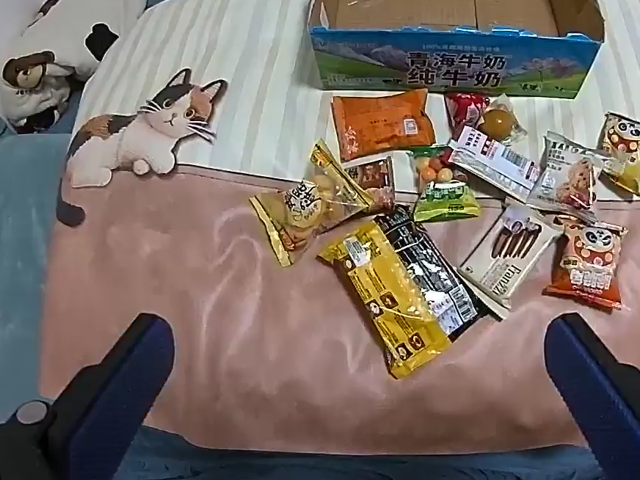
Picture a shutter sliding down over the image from the top. Which gets covered first: the brown packet seen at x=326, y=196 or the orange packet seen at x=372, y=123?
The orange packet
Using screen coordinates where y increases downward, is the dy needed to move a cursor from the brown packet seen at x=326, y=196 to the yellow packet seen at x=412, y=338 negative or positive?
Positive
